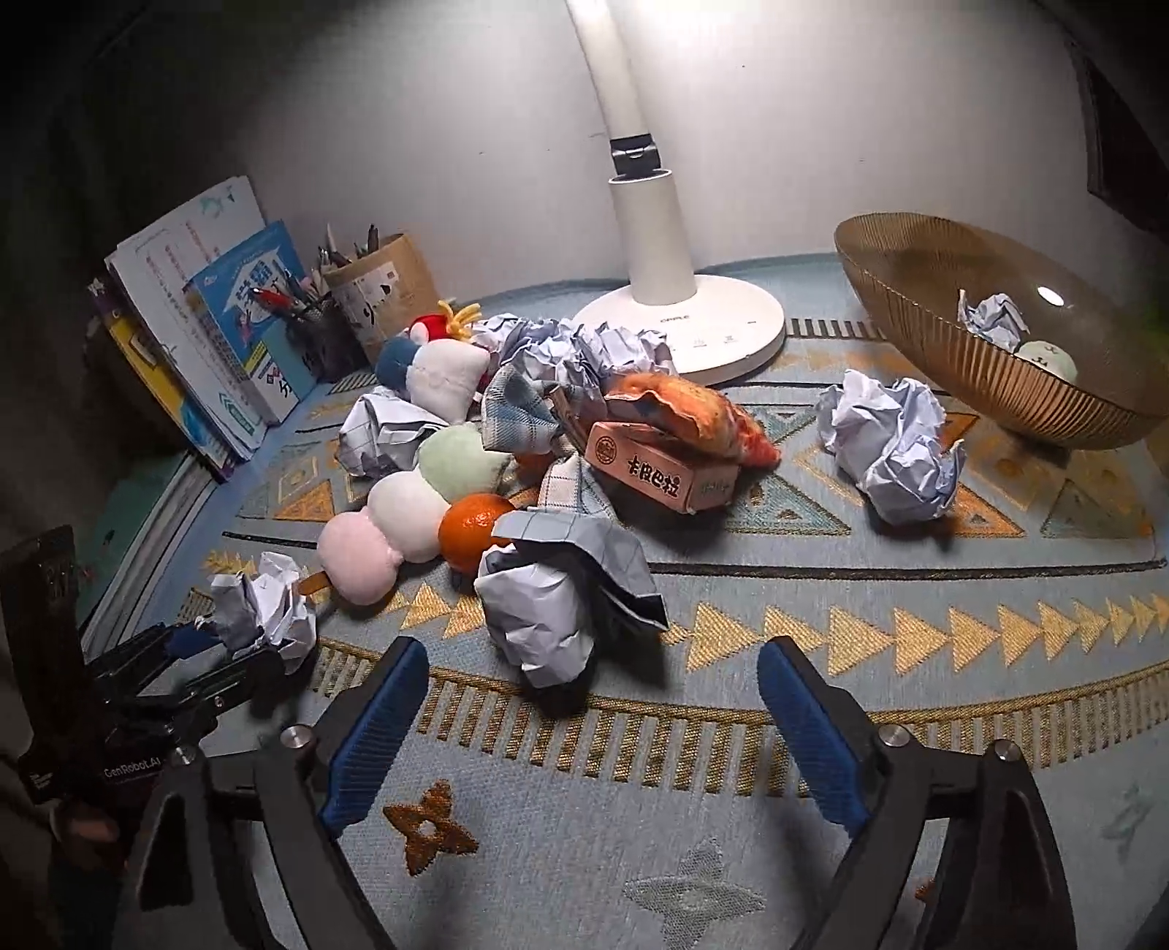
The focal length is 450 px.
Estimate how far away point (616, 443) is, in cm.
19.1
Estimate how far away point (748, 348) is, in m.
0.248
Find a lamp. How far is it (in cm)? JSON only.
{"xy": [658, 219], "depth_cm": 25.8}
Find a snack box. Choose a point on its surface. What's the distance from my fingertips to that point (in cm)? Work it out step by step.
Where the fingertips would meet: pixel (593, 642), depth: about 12.9 cm
Snack box: pixel (658, 475), depth: about 17.7 cm
Forward = object depth - fingertip depth = 17.7 - 12.9 = 4.8 cm
Right of the fingertips: about 2.6 cm
Down from the fingertips: about -5.3 cm
Distance = sqrt(forward^2 + right^2 + down^2) = sqrt(4.8^2 + 2.6^2 + (-5.3)^2) = 7.6 cm
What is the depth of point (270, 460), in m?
0.373
